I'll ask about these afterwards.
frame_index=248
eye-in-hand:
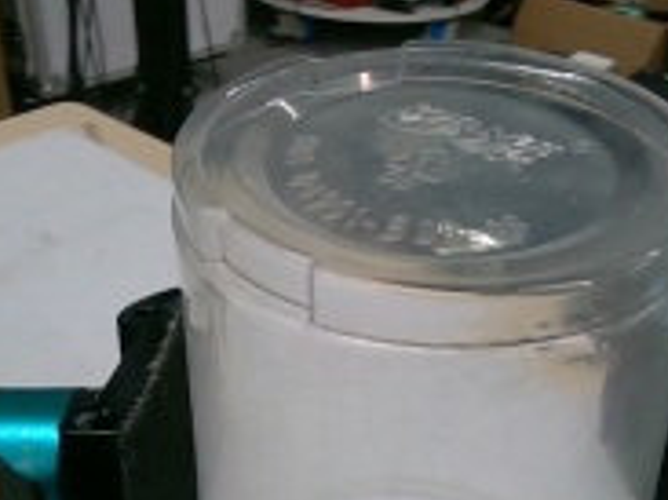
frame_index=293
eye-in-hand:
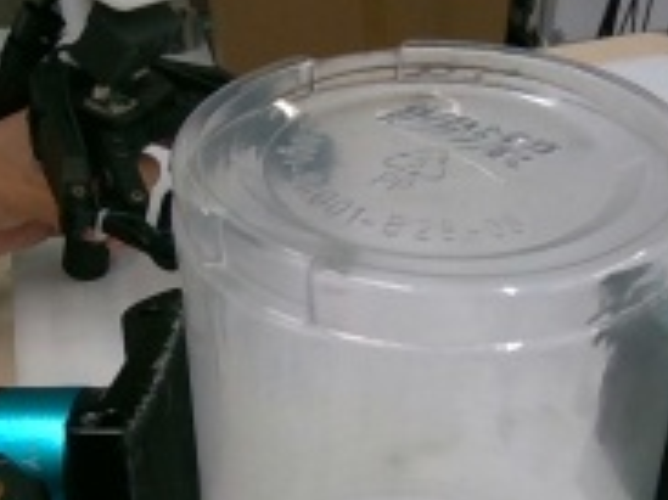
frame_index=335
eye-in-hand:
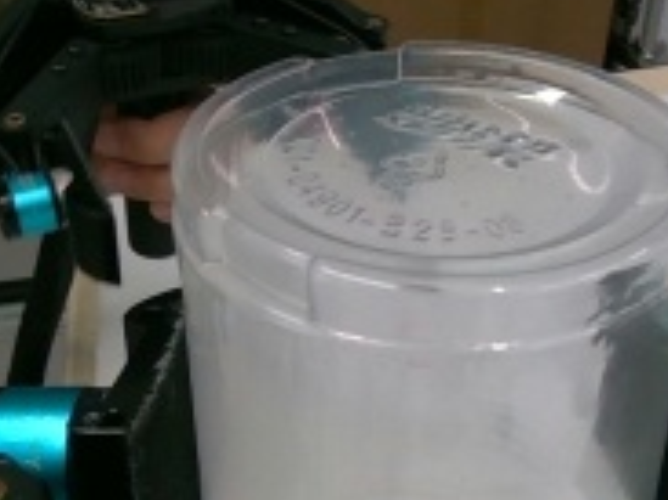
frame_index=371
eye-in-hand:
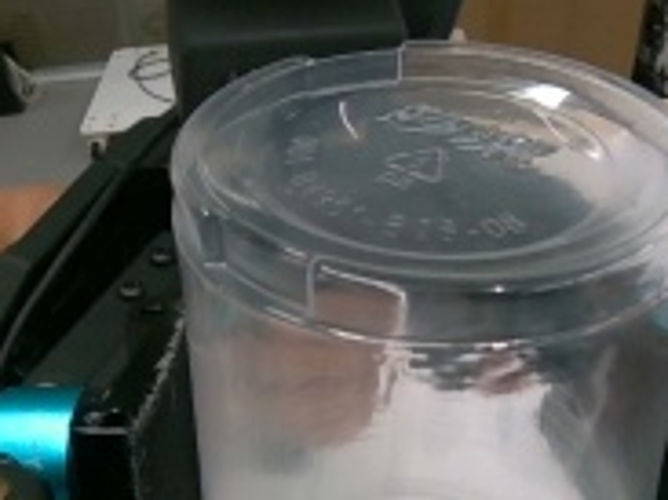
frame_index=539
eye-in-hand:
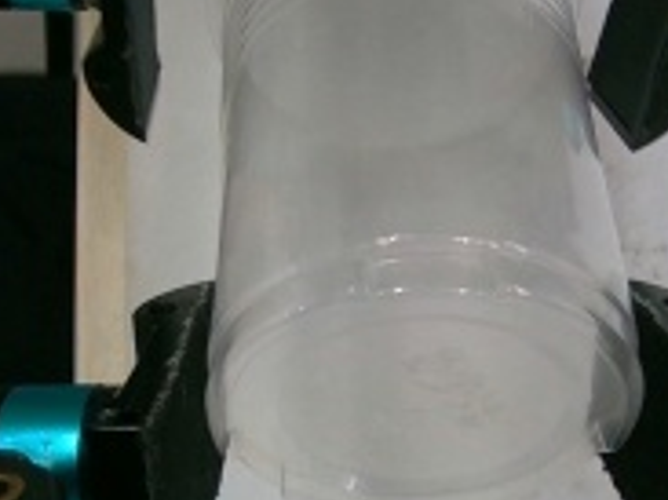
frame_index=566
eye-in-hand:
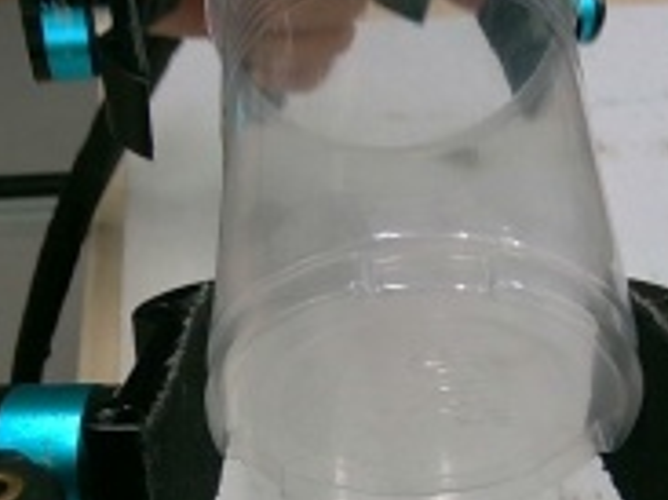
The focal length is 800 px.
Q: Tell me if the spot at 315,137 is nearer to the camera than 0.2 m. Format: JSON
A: {"result": true}
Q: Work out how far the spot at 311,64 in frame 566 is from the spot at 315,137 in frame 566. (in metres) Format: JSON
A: {"result_m": 0.011}
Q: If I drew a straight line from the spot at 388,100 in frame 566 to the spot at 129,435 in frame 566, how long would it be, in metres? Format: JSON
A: {"result_m": 0.048}
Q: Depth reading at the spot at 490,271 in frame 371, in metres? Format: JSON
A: {"result_m": 0.067}
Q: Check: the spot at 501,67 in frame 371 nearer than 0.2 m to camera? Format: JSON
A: {"result": true}
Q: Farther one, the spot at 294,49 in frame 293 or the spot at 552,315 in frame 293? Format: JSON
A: {"result": "spot at 294,49 in frame 293"}
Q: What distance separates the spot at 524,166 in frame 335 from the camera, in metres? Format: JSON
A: {"result_m": 0.079}
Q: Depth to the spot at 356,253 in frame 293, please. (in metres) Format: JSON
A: {"result_m": 0.065}
